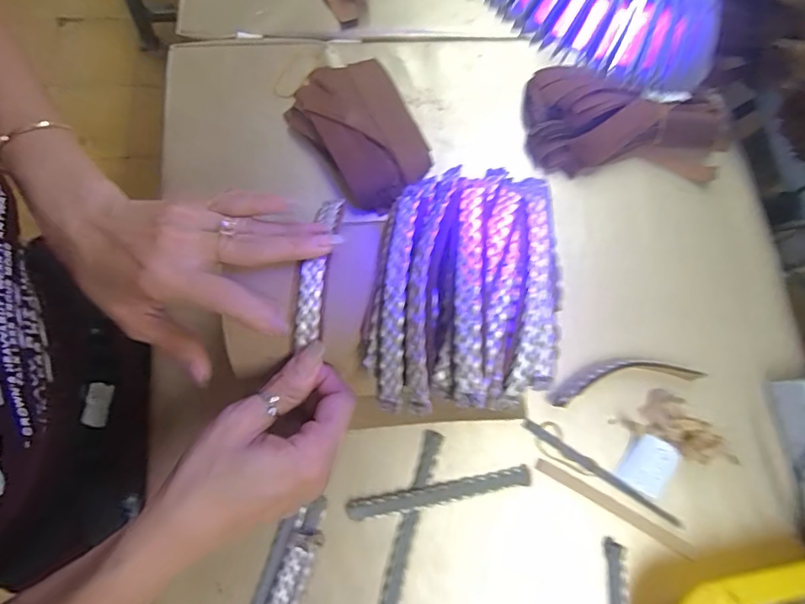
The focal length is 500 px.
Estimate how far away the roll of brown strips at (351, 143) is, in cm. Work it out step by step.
Edges: (315, 69), (408, 185)
Physical span ≈ 13.0 cm
Span in the image = √((408 - 315)² + (185 - 69)²) = 149 px
Depth = focal length × physical span / span in the image = 500 × 13.0 / 149 = 43.6 cm
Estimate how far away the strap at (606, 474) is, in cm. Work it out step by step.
Edges: (523, 422), (681, 527)
Physical span ≈ 14.4 cm
Span in the image = √((681 - 523)² + (527 - 422)²) = 190 px
Depth = focal length × physical span / span in the image = 500 × 14.4 / 190 = 37.9 cm
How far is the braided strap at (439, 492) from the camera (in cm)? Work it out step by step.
Edges: (346, 513), (530, 473)
Physical span ≈ 13.6 cm
Span in the image = √((530 - 346)² + (513 - 473)²) = 188 px
Depth = focal length × physical span / span in the image = 500 × 13.6 / 188 = 36.2 cm
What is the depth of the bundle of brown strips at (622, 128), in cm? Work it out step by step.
Edges: (521, 102), (726, 146)
Physical span ≈ 18.5 cm
Span in the image = √((726 - 521)² + (146 - 102)²) = 210 px
Depth = focal length × physical span / span in the image = 500 × 18.5 / 210 = 44.0 cm
